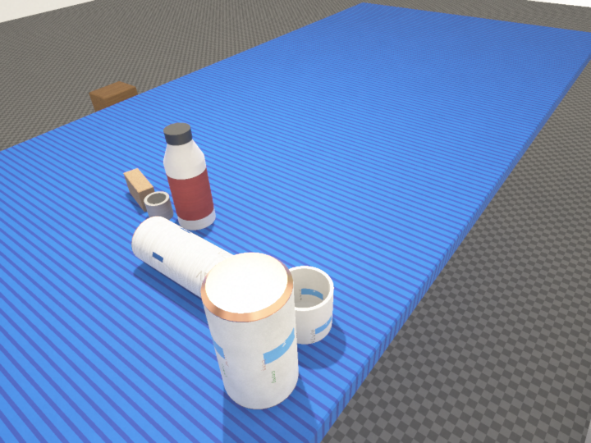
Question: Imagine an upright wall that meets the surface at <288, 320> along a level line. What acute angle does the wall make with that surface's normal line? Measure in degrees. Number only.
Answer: 90

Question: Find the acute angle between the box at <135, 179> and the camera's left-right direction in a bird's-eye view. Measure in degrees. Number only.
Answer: 54

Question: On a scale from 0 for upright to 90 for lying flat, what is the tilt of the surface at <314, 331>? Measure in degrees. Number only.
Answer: 1

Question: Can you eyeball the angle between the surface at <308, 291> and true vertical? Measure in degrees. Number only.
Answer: 1

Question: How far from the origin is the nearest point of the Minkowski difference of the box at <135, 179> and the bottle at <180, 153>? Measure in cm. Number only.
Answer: 4

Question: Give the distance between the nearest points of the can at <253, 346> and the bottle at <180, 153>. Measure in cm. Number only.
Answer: 19

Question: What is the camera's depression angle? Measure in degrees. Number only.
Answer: 39

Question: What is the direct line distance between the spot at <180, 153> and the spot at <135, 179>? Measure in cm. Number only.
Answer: 13

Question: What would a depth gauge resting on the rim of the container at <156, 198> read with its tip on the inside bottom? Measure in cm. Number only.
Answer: 2

